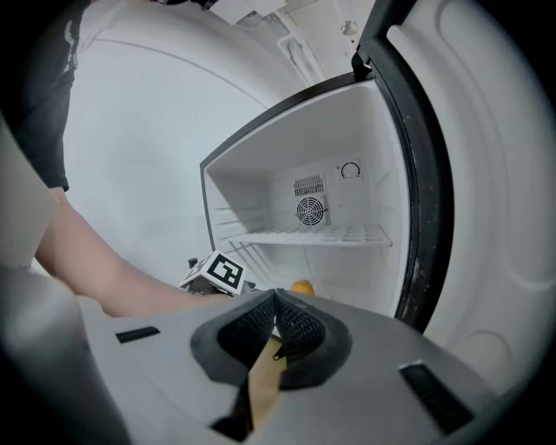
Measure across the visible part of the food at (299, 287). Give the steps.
Real size ≈ 5.6 cm
Endpoints: (290, 287), (313, 287)
Apparent size = 313 - 290 = 23 px
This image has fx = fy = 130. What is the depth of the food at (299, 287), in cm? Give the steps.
Distance = focal length × real size / apparent size = 130 × 5.6 / 23 = 31.7 cm
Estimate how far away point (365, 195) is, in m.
0.267
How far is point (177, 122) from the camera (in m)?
0.430
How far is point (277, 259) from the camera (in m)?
0.454
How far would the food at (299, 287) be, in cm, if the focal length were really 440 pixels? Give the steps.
Distance = focal length × real size / apparent size = 440 × 5.6 / 23 = 107.1 cm
